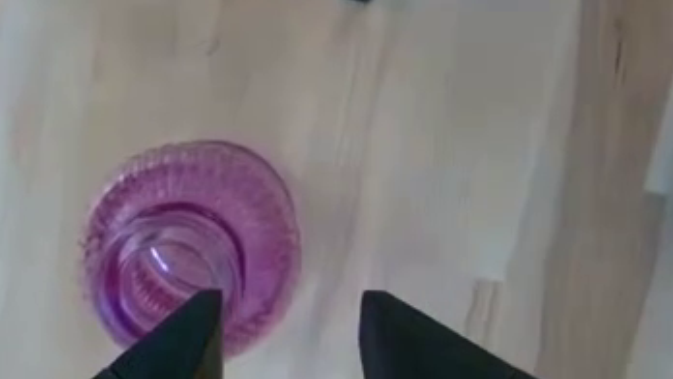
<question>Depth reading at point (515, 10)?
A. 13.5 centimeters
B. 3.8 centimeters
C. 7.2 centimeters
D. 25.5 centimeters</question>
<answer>D</answer>
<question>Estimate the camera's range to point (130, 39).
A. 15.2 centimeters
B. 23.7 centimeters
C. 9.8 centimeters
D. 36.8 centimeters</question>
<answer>B</answer>
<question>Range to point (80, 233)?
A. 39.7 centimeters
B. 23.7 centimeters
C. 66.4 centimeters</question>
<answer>B</answer>
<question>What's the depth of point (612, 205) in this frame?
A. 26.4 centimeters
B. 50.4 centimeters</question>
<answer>A</answer>
